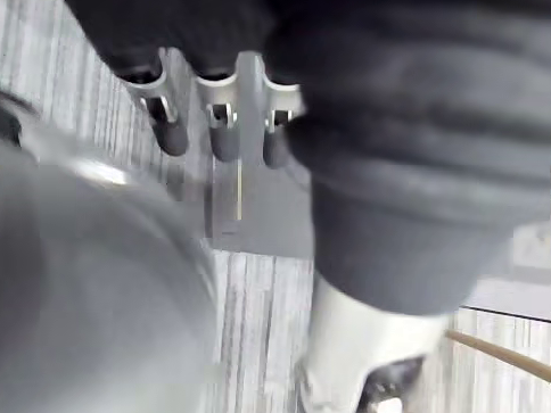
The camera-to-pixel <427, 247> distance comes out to 69mm.
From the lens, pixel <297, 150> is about 73mm away.
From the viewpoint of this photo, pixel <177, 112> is 143mm away.
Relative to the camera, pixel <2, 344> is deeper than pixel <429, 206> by 41mm.
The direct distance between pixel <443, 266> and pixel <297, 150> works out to 39mm.
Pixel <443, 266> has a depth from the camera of 72mm.
